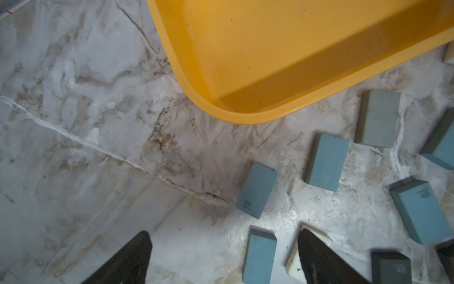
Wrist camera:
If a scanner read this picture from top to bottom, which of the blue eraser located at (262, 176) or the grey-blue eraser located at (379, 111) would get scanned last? The blue eraser
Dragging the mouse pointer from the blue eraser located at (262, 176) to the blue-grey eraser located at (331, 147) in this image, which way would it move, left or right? Right
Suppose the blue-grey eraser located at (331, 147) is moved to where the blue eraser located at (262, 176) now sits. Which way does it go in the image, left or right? Left
